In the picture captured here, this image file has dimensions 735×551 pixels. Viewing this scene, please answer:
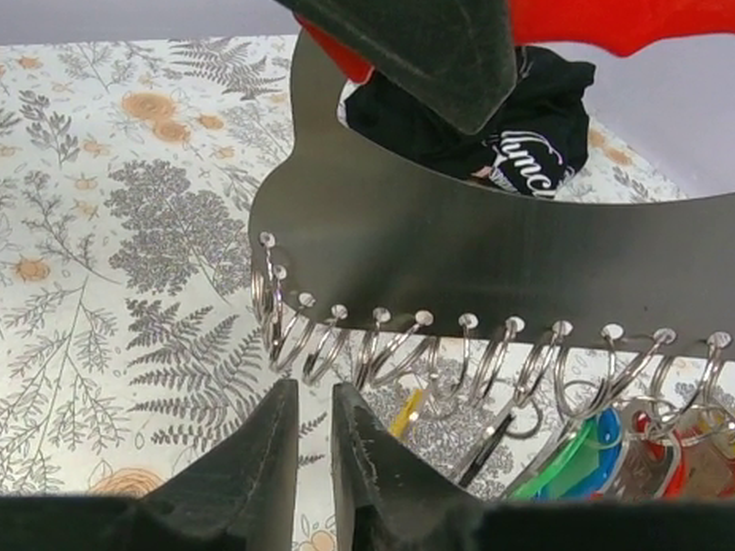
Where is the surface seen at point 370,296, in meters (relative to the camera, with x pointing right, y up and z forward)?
(0.001, -0.005, 0.141)

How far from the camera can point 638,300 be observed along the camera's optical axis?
12.5 cm

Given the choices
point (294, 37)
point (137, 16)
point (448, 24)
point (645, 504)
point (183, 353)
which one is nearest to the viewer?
point (645, 504)

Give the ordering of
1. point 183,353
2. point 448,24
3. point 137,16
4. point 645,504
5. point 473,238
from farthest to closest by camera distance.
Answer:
point 137,16
point 183,353
point 473,238
point 448,24
point 645,504

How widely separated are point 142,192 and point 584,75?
17.52 inches

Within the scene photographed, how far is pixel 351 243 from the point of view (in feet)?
0.449

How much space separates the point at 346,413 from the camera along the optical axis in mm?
117

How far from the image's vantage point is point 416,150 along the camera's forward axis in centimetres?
53.7

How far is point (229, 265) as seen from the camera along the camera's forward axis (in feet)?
1.383

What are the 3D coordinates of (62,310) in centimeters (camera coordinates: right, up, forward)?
(-18.4, -2.1, 36.0)

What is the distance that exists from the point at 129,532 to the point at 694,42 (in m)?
0.734

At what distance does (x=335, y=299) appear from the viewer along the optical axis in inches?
5.65

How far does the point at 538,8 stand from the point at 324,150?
4.7 cm

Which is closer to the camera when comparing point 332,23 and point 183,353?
point 332,23

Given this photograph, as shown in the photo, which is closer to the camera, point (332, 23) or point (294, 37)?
point (332, 23)

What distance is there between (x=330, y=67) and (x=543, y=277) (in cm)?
6.0

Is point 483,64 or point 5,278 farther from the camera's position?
point 5,278

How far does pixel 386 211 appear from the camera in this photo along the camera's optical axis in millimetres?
132

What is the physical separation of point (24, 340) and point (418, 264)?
0.293 metres

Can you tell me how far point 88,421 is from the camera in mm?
315

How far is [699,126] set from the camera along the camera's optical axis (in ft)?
2.143

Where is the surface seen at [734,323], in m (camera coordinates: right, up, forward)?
(0.070, -0.009, 0.123)
